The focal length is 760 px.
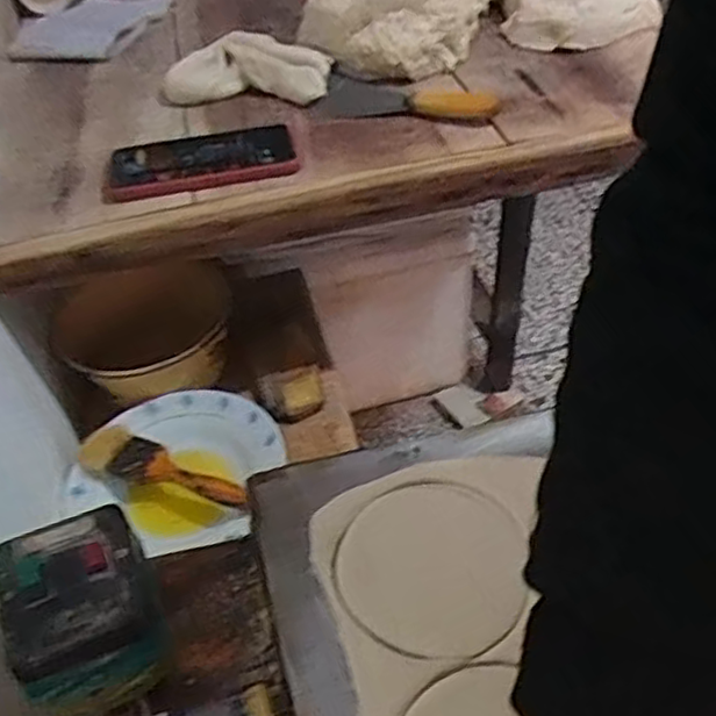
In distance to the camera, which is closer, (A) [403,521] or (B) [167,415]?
(A) [403,521]

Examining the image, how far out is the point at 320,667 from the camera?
434 mm

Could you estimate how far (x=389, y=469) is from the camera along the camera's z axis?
531 mm

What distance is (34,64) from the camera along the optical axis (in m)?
0.86

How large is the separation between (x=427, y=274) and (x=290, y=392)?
495 millimetres

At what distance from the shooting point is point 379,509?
504 millimetres

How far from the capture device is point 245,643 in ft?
1.54

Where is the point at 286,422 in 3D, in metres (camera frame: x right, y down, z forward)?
(-0.074, 0.067, 0.784)

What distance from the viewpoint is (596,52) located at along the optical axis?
80.4cm

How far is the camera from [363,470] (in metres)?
0.54

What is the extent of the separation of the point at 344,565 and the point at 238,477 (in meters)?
0.24

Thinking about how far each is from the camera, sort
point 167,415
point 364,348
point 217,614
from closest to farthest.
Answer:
point 217,614 → point 167,415 → point 364,348

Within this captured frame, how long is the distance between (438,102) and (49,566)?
534mm

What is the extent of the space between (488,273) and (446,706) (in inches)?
53.26

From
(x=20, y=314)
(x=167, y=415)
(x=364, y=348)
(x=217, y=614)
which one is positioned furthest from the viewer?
(x=364, y=348)

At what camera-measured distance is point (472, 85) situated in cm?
78.7

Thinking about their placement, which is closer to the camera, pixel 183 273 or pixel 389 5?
pixel 183 273

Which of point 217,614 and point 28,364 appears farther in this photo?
point 28,364

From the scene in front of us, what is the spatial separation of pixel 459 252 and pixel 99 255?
71.8 cm

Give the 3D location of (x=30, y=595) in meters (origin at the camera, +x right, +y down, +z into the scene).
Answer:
(-0.174, 0.127, 0.405)

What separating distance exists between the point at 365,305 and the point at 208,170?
1.926 ft

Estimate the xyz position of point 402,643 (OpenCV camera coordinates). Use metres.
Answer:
(0.026, 0.166, 0.443)

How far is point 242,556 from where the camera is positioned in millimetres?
510
